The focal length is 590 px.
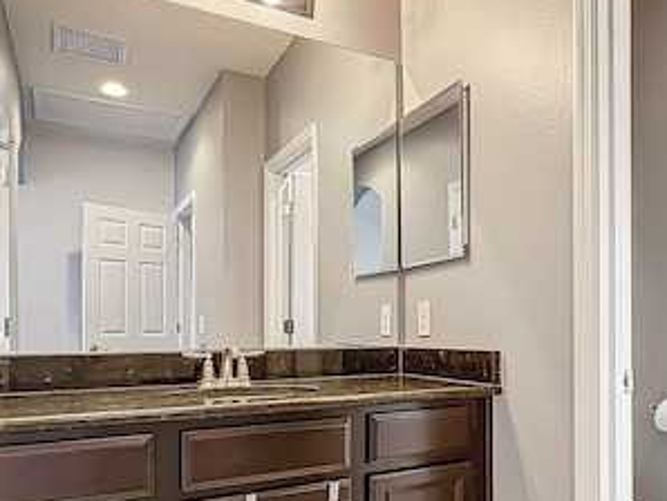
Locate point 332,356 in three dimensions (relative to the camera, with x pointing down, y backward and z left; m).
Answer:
(0.41, -2.20, -0.01)

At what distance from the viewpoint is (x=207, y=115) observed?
86.6 inches

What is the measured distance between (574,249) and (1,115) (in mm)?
1648

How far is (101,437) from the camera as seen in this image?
1.31 metres

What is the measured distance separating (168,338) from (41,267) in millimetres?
417

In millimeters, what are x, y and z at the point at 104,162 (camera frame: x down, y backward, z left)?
(-258, -2043, 702)

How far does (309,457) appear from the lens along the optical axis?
1493 millimetres

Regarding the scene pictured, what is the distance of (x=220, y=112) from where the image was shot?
7.28ft

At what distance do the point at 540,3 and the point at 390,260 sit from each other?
101cm

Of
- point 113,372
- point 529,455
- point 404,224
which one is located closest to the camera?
point 529,455

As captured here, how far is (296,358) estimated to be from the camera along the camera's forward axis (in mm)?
2161

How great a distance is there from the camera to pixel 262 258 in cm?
221

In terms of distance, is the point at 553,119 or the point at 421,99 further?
the point at 421,99

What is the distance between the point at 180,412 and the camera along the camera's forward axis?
1.37 metres

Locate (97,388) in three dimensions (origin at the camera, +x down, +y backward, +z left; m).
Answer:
(0.43, -1.88, 0.71)

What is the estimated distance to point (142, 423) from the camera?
134cm

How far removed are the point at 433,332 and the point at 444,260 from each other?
266 millimetres

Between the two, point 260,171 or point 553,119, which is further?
point 260,171

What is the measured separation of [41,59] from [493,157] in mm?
1402

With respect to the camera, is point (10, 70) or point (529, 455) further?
point (10, 70)

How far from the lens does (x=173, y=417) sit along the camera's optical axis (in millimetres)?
1365

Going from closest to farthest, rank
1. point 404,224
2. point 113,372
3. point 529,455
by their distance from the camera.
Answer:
point 529,455
point 113,372
point 404,224

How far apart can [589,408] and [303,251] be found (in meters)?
1.23
